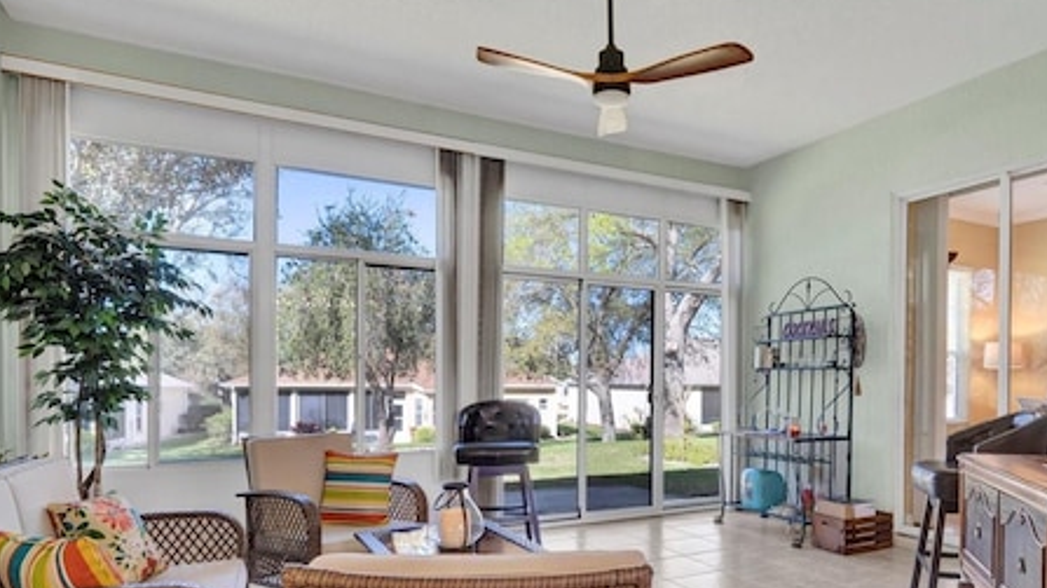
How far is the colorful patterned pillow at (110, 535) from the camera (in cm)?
235.4
